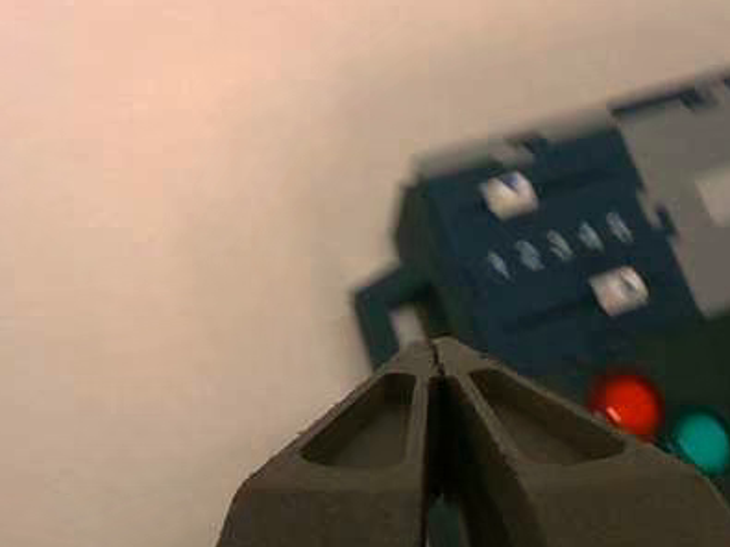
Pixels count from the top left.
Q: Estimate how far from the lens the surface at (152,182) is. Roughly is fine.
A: ~46 centimeters
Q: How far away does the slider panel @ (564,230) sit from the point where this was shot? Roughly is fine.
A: ~37 centimeters
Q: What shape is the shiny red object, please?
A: The shiny red object is round.
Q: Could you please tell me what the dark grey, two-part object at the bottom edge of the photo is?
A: A pair of gripper fingers
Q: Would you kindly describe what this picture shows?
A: A gripper's fingers are seen in front of a dark blue panel with white knobs and small markings, next to shiny red and teal round parts, on a plain pale surface.
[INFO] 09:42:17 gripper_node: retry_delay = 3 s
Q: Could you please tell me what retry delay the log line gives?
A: The retry delay in the log line is 3 s.
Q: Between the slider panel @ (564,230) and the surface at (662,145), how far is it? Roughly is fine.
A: ~7 centimeters
